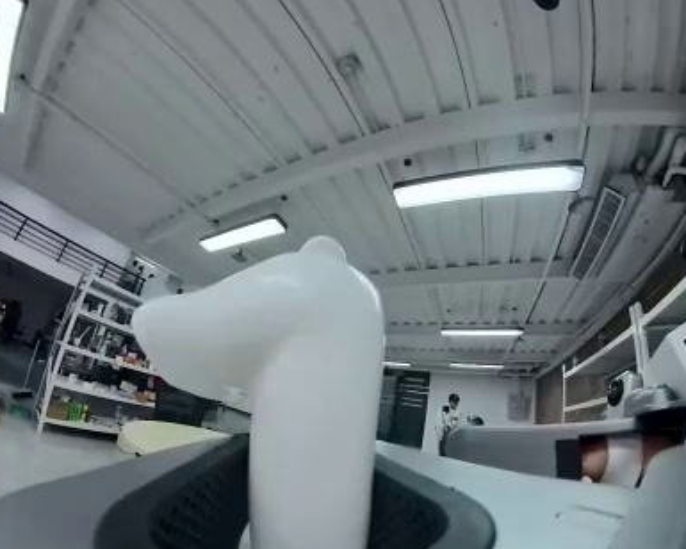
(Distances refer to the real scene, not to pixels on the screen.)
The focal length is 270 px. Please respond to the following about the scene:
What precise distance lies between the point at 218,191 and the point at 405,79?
193.8cm

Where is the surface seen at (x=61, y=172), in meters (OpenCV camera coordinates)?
(-3.209, -1.370, 2.049)

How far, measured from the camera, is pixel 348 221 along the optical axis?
2.747m

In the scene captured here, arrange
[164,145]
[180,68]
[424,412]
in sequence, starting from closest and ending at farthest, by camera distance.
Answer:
[180,68], [164,145], [424,412]

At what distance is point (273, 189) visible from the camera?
2142 mm

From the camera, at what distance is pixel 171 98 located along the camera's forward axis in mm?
1547

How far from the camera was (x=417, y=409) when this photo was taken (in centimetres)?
645.6

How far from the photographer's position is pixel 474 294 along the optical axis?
3756 mm

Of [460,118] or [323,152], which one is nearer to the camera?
[460,118]

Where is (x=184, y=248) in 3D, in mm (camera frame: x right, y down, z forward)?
(-2378, -447, 3625)

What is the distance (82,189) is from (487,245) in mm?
4796

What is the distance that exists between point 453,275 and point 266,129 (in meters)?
2.479

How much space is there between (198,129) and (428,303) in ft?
12.545

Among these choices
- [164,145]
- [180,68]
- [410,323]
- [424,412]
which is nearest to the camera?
[180,68]

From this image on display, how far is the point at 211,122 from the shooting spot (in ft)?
5.772

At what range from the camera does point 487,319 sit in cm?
446.7

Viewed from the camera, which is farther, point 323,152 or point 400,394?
point 400,394

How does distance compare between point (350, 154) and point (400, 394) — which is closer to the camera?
point (350, 154)

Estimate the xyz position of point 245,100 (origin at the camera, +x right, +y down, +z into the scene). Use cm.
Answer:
(-61.4, -121.0, 161.3)

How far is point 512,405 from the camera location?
556.3 cm

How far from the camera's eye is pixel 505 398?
5.707 m

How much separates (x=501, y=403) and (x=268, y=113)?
7165 mm

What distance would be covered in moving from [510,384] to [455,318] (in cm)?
294.6
